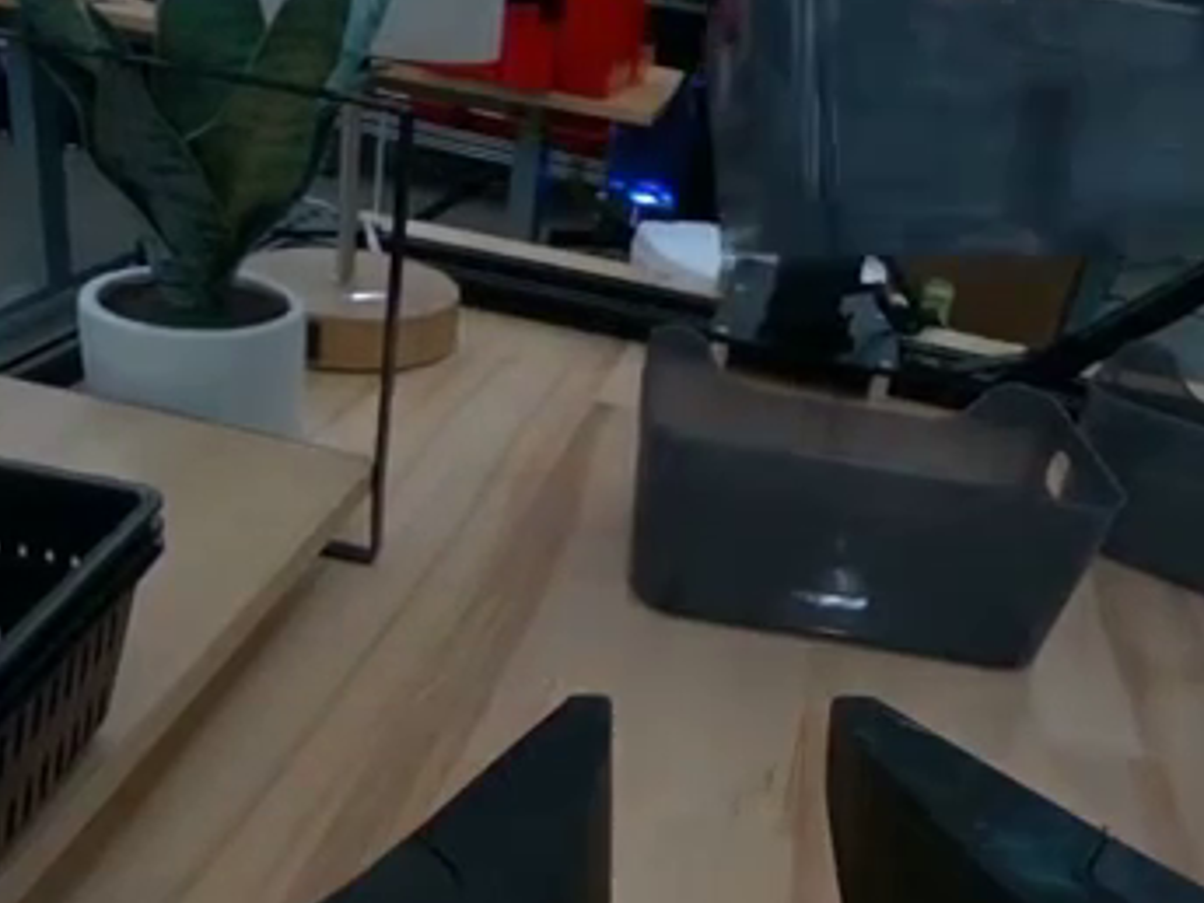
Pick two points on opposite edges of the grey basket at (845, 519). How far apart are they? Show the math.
Real size ≈ 18.6 cm
Edge pixels: (638, 463), (1096, 547)
Size in pixels = √((1096 − 638)² + (547 − 463)²) = 466 px
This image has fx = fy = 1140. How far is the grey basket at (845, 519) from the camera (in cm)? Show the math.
Depth = focal length × real size ÷ size in pixels = 1140 × 18.6 ÷ 466 = 45.5 cm
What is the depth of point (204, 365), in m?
0.46
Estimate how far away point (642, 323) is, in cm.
77.1
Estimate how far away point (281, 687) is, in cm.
39.5
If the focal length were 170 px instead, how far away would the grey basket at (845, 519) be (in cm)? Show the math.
Depth = focal length × real size ÷ size in pixels = 170 × 18.6 ÷ 466 = 6.8 cm
